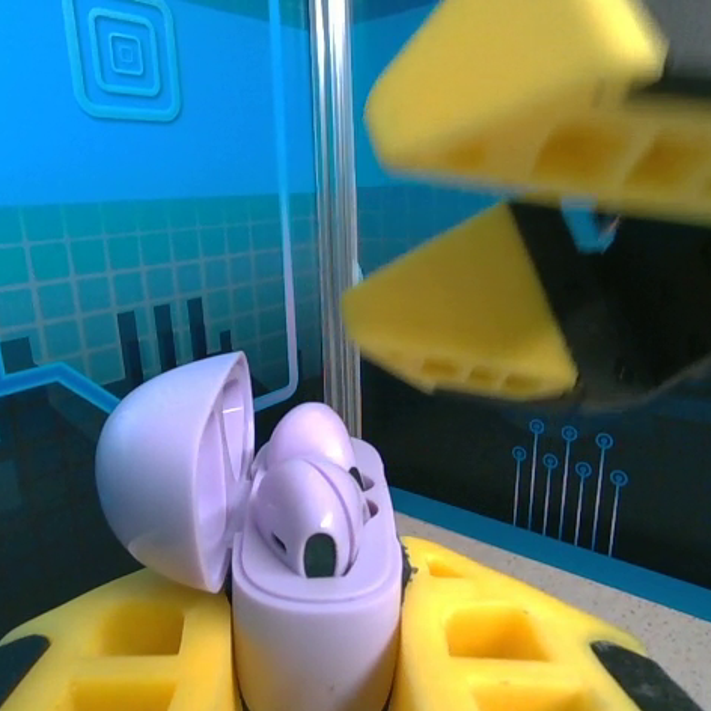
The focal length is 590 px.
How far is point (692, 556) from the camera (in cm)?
59.8
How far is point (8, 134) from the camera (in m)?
0.481
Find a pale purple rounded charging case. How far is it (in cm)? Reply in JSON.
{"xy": [196, 505], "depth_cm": 6.0}
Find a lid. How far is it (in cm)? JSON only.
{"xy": [173, 460], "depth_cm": 6.2}
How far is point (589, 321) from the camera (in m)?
0.154
